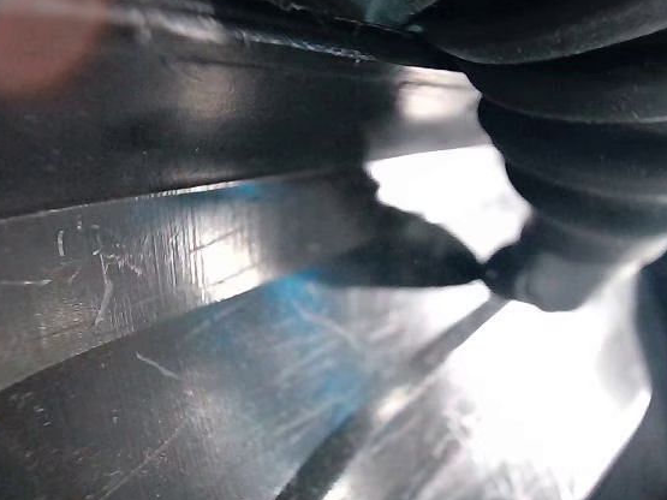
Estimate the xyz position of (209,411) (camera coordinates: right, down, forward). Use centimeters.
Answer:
(-2.8, 3.6, 8.2)

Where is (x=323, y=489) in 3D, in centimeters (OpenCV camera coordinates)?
(-0.2, 5.9, 8.7)

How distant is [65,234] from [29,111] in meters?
0.02

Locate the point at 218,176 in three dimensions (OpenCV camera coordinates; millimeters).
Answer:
(-27, -17, 89)

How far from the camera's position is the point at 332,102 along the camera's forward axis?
8.6 cm

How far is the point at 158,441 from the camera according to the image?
0.248ft

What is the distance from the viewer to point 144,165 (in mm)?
78

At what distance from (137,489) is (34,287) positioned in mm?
44

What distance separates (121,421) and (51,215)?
4.3 cm

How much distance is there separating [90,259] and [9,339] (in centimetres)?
1.9

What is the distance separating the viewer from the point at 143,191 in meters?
0.08

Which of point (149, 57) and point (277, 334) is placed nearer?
point (149, 57)

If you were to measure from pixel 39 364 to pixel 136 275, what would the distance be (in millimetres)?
23

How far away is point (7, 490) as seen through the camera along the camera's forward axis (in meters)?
0.06

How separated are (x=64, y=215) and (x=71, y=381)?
0.105 feet

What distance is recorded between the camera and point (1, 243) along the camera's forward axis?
0.220ft

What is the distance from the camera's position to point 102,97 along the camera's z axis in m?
0.07

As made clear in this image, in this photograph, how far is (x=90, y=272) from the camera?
2.92 inches

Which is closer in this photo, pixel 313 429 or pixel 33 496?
pixel 33 496

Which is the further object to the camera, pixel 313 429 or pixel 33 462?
pixel 313 429

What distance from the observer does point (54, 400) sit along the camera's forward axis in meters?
0.07
